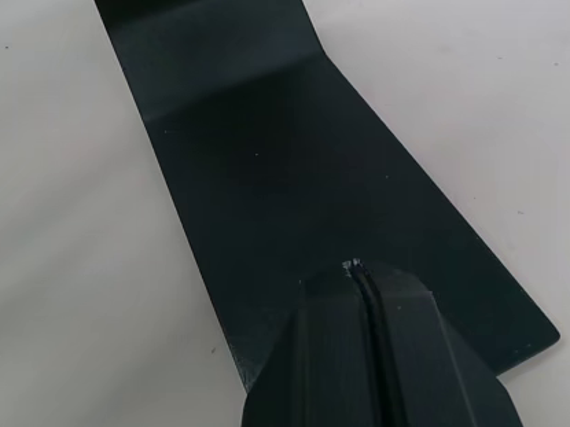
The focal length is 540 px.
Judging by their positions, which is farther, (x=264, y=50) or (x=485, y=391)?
(x=264, y=50)

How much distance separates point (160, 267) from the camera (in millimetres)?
112

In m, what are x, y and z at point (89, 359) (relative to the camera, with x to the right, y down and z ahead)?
(-0.037, 0.028, 0.103)

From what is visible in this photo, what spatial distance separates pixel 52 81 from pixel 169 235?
2.61 inches

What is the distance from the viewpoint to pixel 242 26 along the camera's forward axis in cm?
13.6

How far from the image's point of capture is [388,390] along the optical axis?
0.062 metres

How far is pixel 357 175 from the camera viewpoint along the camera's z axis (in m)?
0.119

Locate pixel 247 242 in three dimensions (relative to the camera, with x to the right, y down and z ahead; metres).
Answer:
(-0.008, 0.006, 0.111)

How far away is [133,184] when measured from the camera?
0.125 metres

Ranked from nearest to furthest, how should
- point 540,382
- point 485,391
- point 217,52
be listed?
point 485,391
point 540,382
point 217,52

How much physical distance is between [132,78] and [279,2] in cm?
4.2

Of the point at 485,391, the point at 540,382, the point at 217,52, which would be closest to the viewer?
the point at 485,391

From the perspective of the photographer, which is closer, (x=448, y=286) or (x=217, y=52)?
(x=448, y=286)

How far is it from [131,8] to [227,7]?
0.076 ft

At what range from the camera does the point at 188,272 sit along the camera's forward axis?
4.31 inches

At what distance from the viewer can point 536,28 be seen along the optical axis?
147 millimetres

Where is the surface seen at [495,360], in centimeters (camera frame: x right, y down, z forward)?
(3.7, 2.6, 9.3)

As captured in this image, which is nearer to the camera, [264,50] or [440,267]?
[440,267]

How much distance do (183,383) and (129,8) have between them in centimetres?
8.7

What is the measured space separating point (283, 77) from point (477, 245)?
0.209 feet

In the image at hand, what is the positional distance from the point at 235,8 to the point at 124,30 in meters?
0.028

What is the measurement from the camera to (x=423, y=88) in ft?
0.445

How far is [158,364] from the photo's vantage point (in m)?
0.099
